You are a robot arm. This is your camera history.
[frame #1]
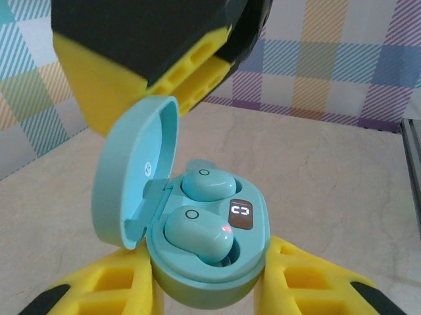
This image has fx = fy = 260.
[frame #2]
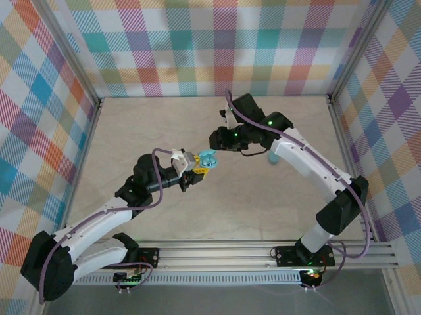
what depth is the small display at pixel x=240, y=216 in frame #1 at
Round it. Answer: 9 cm
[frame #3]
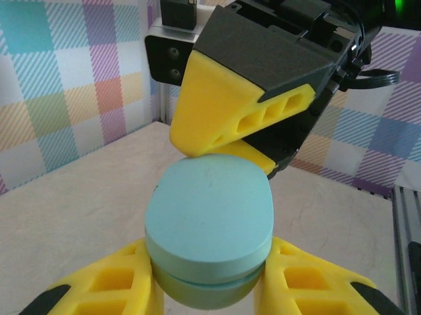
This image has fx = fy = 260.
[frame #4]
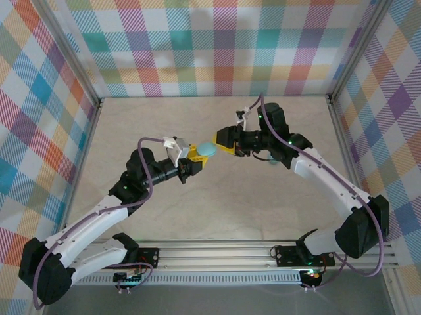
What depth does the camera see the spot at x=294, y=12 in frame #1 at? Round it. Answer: 60 cm
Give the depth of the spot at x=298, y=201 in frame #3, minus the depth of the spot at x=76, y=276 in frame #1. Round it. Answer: 51 cm
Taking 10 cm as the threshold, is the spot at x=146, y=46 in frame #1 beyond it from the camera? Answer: no
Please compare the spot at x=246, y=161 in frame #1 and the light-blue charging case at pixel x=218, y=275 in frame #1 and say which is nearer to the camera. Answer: the light-blue charging case at pixel x=218, y=275 in frame #1
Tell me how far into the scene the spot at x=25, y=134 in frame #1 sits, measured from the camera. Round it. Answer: 55 cm
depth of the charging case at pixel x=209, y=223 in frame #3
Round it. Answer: 7 cm
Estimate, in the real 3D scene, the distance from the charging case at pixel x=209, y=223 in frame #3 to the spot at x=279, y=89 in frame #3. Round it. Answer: 6 cm
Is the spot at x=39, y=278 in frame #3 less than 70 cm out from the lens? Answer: yes
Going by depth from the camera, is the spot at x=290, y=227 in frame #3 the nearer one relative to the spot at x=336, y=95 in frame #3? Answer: yes
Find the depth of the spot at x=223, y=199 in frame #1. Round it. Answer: 10 cm
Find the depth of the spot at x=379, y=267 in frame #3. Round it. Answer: 43 cm
